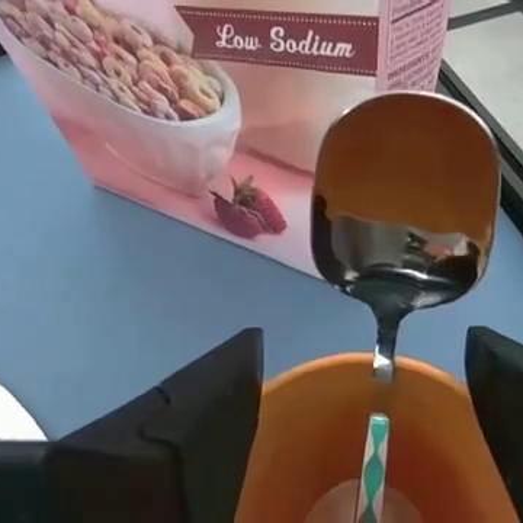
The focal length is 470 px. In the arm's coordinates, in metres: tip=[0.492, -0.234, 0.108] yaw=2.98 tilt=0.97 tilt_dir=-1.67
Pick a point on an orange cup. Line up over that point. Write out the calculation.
Orange cup: at (432, 436)
Spot straight below the gripper: (360, 359)
Error right in the picture ≈ 0.018 m
Error up in the picture ≈ -0.013 m
Picture right, in the arm's axes = (cos(yaw), sin(yaw)) = (cos(2.98), sin(2.98)) = (-0.987, 0.161)
Picture up, in the arm's axes = (-sin(yaw), cos(yaw)) = (-0.161, -0.987)
Move = error right · picture right + error up · picture up = 0.018 · (-0.987, 0.161) + (-0.013) · (-0.161, -0.987) = (-0.016, 0.016) m
Target = tip + move = (0.492, -0.234) + (-0.016, 0.016) = (0.476, -0.218) m
Length of the move = √((-0.016)² + 0.016²) = 0.023 m
Lined up already (within 0.02 m)? 0.023 ≥ 0.02, so no
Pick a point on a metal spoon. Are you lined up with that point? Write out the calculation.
Metal spoon: at (403, 189)
Spot straight below the gripper: (360, 359)
Error right in the picture ≈ 0.012 m
Error up in the picture ≈ 0.035 m
Picture right, in the arm's axes = (cos(yaw), sin(yaw)) = (cos(2.98), sin(2.98)) = (-0.987, 0.161)
Picture up, in the arm's axes = (-sin(yaw), cos(yaw)) = (-0.161, -0.987)
Move = error right · picture right + error up · picture up = 0.012 · (-0.987, 0.161) + 0.035 · (-0.161, -0.987) = (-0.017, -0.033) m
Target = tip + move = (0.492, -0.234) + (-0.017, -0.033) = (0.475, -0.267) m
Length of the move = √((-0.017)² + (-0.033)²) = 0.037 m
Lined up (within 0.02 m)? 0.037 ≥ 0.02, so no
